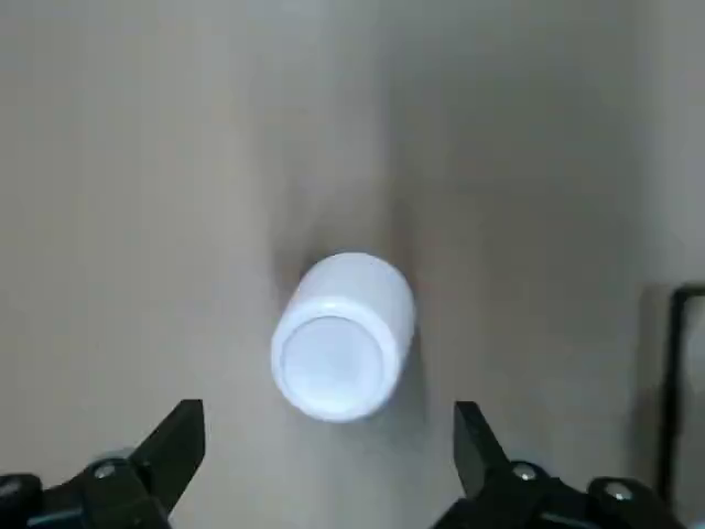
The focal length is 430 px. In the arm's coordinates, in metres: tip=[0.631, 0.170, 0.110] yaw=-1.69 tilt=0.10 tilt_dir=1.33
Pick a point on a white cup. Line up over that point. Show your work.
White cup: pixel (342, 341)
Where the gripper would land: (342, 381)
Offset right in the image ~ 0.000 m
Offset up in the image ~ 0.018 m
Image right, in the arm's axes = (cos(yaw), sin(yaw)) = (cos(-1.69), sin(-1.69)) = (-0.119, -0.993)
Image up, in the arm's axes = (-sin(yaw), cos(yaw)) = (0.993, -0.119)
Move = offset right * image right + offset up * image up = 0.000 * (-0.119, -0.993) + 0.018 * (0.993, -0.119) = (0.018, -0.002) m
Goal = tip + move = (0.631, 0.170) + (0.018, -0.002) = (0.649, 0.168) m
Length of the move = sqrt(0.018**2 + (-0.002)**2) = 0.018 m
Lined up already (within 0.02 m)? 0.018 < 0.02, so yes
